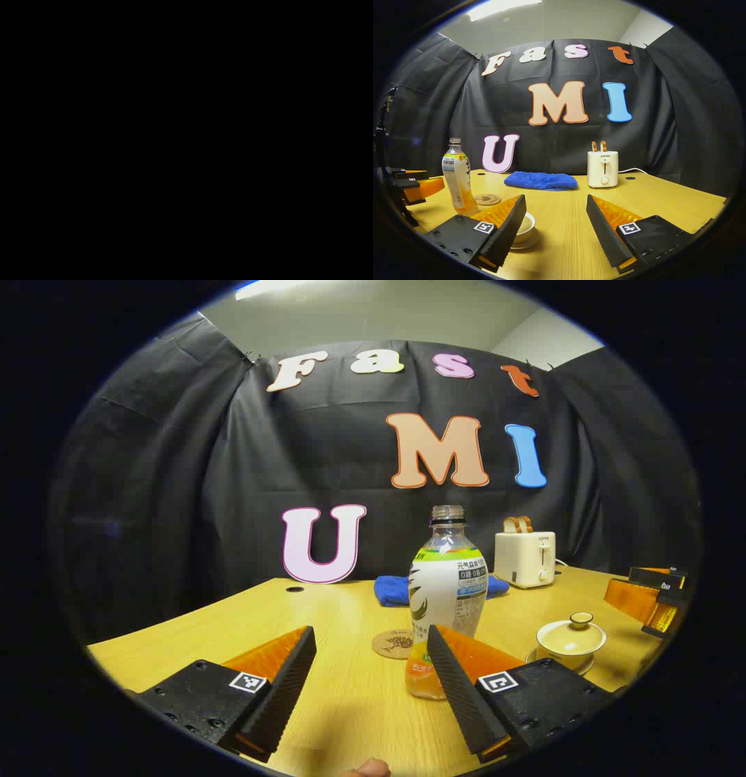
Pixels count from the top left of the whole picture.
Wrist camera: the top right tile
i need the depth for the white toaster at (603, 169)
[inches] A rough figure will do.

18

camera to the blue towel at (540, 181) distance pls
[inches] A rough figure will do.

20

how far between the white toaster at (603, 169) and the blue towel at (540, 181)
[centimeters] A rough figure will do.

27

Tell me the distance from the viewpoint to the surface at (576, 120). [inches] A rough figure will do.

30

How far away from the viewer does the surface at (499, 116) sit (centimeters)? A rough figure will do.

84

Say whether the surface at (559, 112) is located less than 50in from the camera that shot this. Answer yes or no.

Yes.

